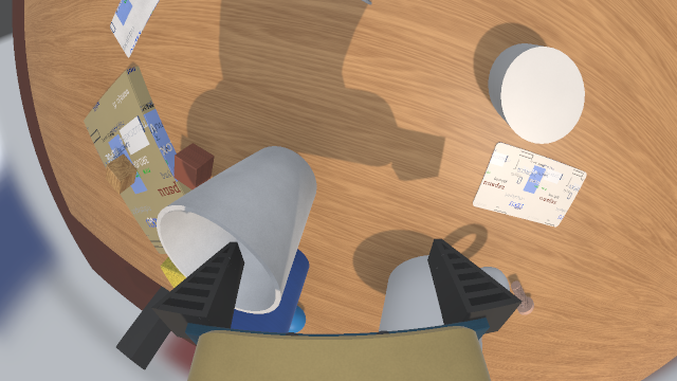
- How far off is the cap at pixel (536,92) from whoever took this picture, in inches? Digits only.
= 4.3
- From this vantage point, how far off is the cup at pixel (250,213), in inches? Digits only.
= 5.2
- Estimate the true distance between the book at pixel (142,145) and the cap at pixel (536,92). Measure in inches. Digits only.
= 13.0
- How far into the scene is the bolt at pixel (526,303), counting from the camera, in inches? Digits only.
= 8.3
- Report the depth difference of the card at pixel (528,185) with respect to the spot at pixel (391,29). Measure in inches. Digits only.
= 1.0
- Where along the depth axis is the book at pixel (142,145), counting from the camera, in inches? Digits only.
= 9.0
